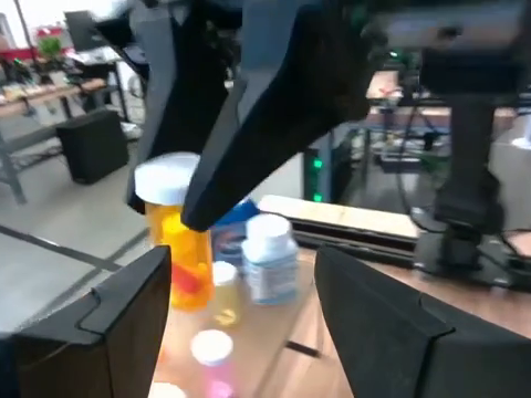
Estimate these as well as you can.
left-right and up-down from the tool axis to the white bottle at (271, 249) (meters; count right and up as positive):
0.040, -0.105
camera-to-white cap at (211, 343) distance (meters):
0.258
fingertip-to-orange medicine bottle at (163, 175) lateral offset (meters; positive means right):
-0.030
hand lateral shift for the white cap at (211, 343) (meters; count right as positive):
-0.015
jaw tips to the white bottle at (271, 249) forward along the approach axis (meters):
0.212
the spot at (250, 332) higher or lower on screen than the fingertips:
lower
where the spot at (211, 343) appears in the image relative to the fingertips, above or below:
below
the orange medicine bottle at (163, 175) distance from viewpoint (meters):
0.130
